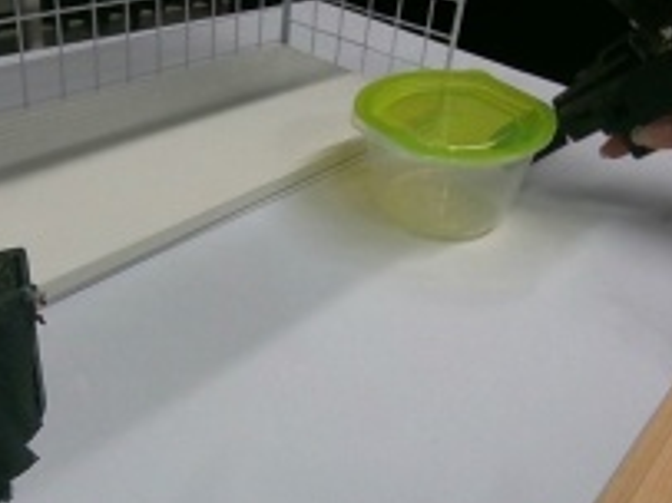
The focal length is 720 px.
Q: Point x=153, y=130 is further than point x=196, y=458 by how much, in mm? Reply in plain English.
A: Compared with point x=196, y=458, point x=153, y=130 is farther from the lens by 177 millimeters.
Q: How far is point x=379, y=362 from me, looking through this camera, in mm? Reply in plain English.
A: The camera sees point x=379, y=362 at a depth of 307 millimeters.
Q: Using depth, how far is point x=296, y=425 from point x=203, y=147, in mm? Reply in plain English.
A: From point x=296, y=425 to point x=203, y=147 it is 205 millimeters.
